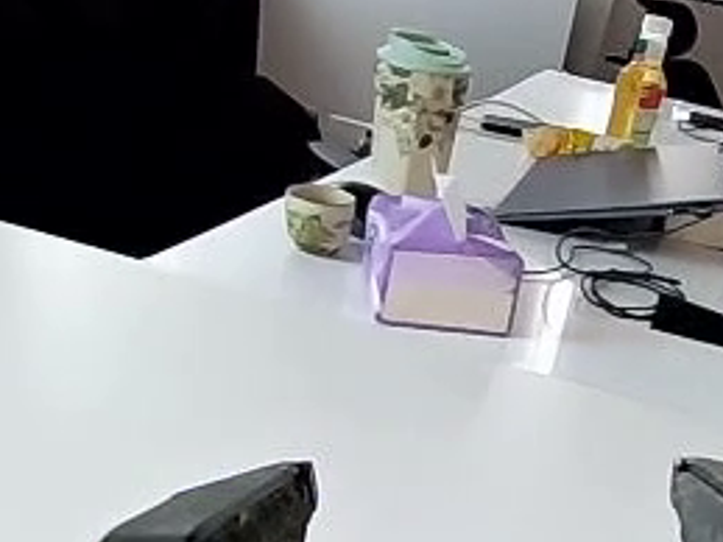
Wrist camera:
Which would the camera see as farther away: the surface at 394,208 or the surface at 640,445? the surface at 394,208
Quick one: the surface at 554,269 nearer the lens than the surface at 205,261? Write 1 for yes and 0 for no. 0
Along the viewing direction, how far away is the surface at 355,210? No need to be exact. 29 inches
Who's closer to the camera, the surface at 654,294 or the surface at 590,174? the surface at 654,294
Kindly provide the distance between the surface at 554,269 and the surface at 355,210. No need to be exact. 7 inches
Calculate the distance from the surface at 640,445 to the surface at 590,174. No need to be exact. 21 inches
